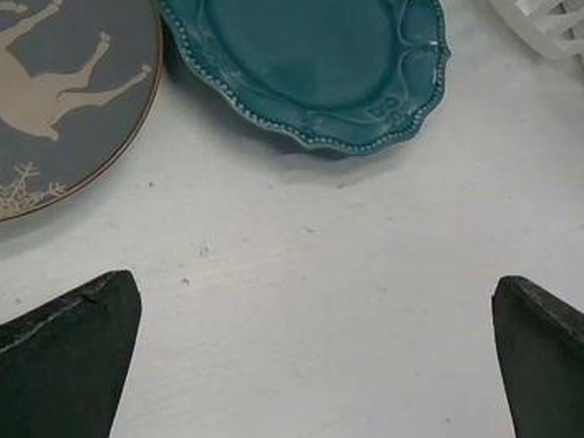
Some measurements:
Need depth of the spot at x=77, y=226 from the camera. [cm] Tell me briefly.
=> In this image, the depth of the spot at x=77, y=226 is roughly 33.0 cm.
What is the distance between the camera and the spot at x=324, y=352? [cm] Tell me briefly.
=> Along the camera's viewing axis, the spot at x=324, y=352 is 36.3 cm out.
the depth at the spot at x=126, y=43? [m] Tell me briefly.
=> The depth of the spot at x=126, y=43 is 0.355 m.
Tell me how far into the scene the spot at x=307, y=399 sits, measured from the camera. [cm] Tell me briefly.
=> From the viewpoint of this photo, the spot at x=307, y=399 is 35.0 cm away.
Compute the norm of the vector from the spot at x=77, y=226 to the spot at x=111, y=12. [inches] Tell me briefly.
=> Taking depth into account, the spot at x=77, y=226 and the spot at x=111, y=12 are 4.7 in apart.
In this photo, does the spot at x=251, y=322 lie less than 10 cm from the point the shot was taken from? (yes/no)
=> No.
